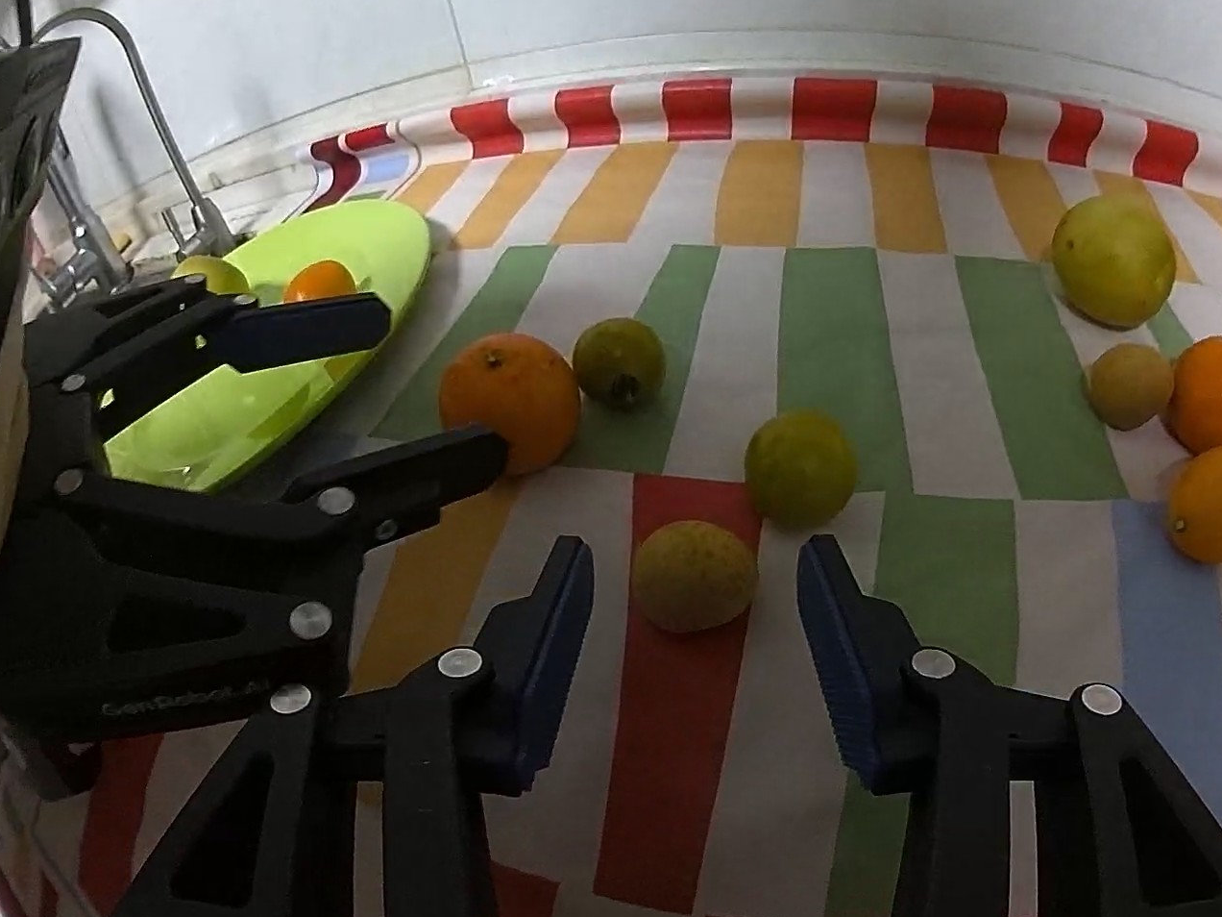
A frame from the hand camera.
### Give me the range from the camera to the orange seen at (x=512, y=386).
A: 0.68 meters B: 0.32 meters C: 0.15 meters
C

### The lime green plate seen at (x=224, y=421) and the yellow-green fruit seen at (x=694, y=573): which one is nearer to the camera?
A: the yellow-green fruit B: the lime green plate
A

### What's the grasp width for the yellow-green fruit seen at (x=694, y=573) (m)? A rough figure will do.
0.03 meters.

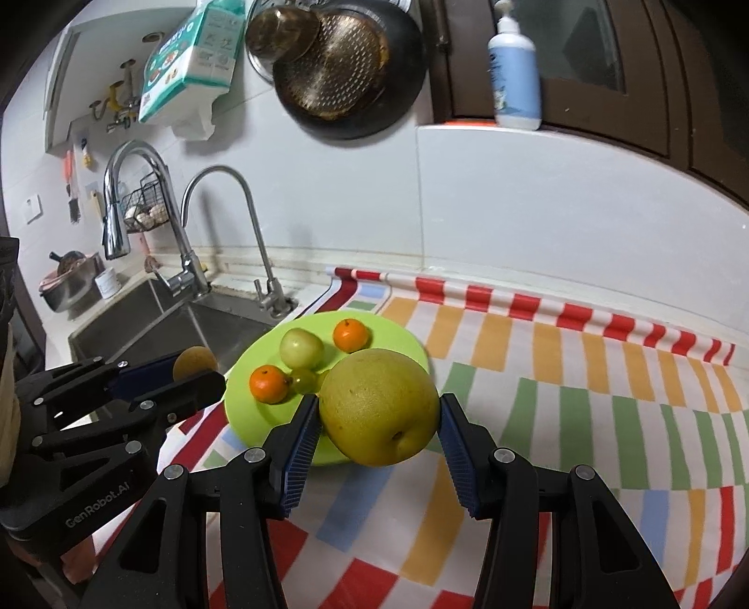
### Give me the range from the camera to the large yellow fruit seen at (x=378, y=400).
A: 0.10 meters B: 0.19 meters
A

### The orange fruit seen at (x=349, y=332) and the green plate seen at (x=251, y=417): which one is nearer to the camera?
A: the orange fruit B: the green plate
B

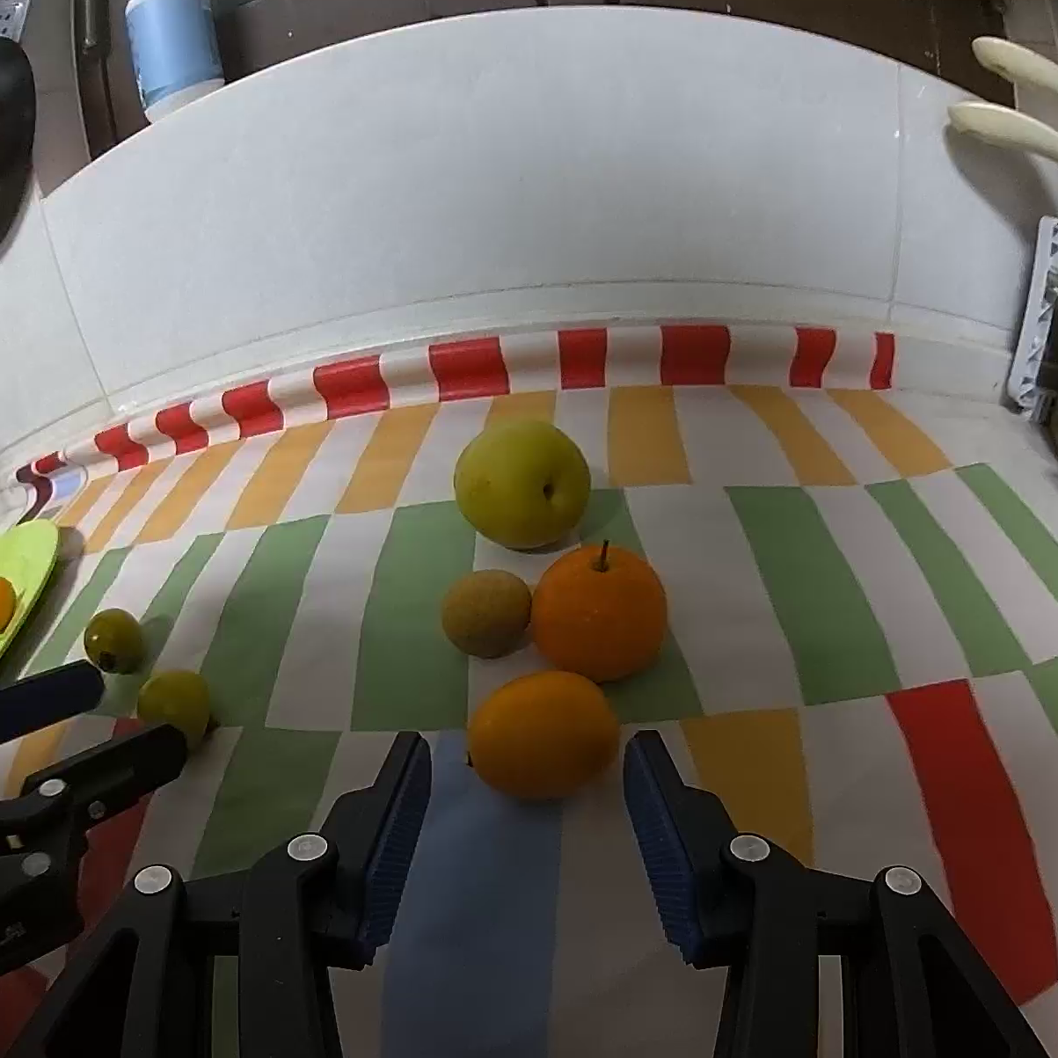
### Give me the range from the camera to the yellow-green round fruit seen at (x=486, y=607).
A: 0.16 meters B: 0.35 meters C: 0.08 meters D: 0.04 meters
A

